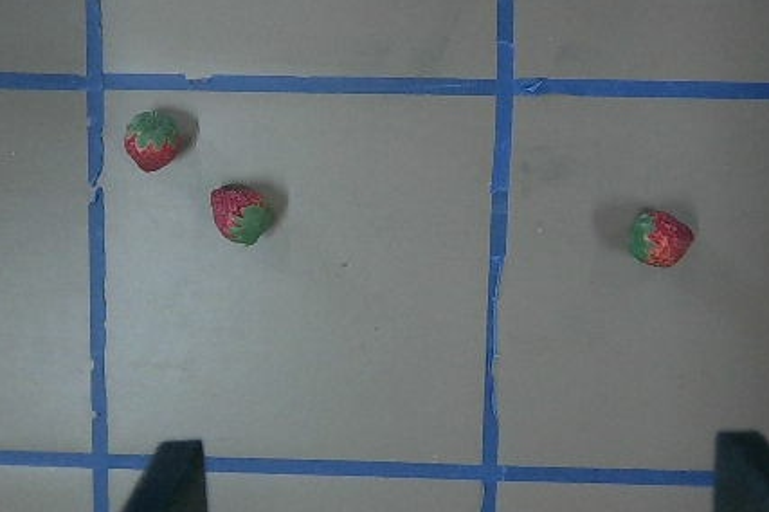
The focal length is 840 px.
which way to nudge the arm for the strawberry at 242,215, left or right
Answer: Left
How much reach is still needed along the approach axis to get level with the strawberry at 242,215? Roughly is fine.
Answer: 31 centimeters
